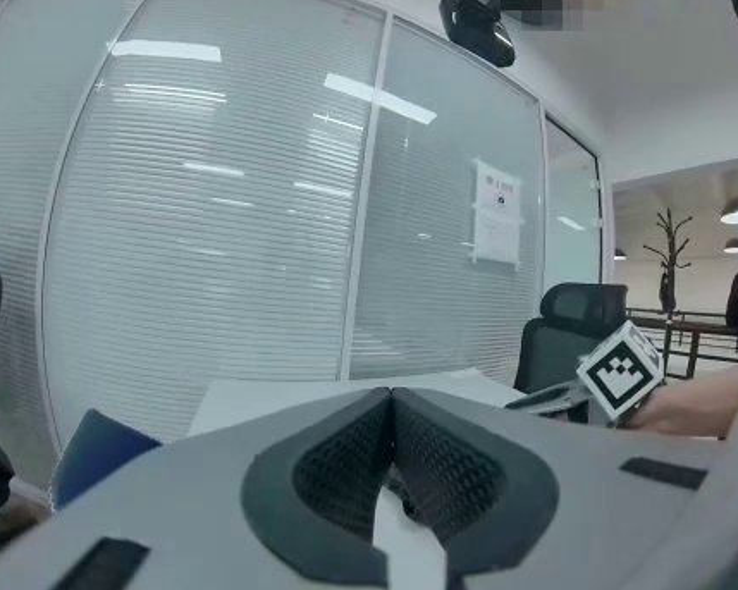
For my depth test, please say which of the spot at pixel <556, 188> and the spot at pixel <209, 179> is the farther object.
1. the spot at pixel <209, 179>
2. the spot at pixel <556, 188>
2
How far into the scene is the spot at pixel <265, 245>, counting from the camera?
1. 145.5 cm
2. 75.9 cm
2
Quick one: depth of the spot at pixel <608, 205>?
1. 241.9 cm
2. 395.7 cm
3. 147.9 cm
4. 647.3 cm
3
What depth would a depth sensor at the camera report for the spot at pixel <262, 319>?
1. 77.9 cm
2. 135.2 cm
1
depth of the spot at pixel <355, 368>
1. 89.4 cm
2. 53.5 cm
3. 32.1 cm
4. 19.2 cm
1
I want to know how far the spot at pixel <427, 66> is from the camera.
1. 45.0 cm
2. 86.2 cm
2
